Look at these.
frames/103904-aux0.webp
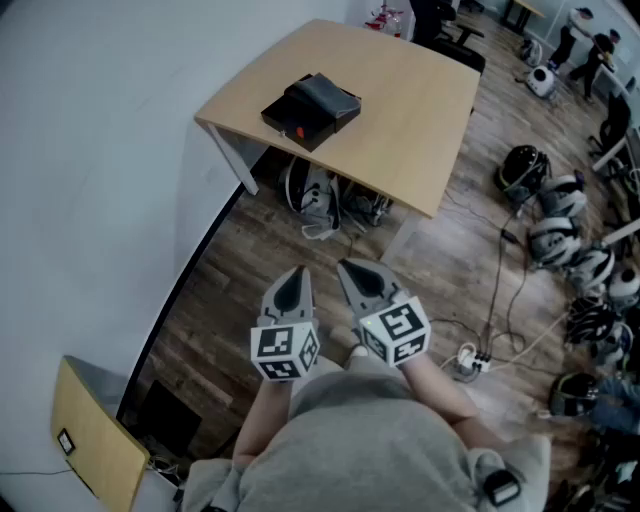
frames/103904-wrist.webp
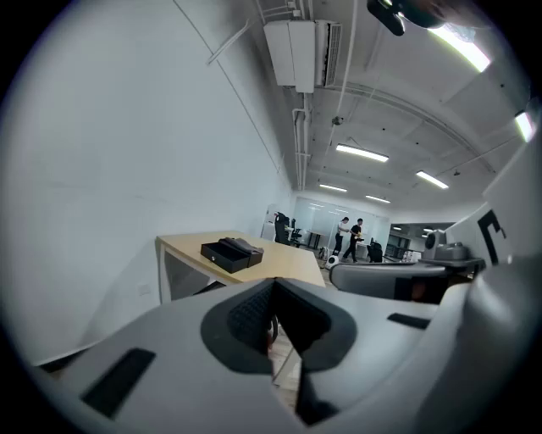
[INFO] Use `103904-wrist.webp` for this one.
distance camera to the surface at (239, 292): 0.08 m.
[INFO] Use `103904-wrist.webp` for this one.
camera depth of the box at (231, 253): 0.68 m.
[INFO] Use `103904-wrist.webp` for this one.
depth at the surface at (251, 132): 1.45 m.
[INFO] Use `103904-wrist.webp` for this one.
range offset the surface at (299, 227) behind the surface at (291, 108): 2.57 m.
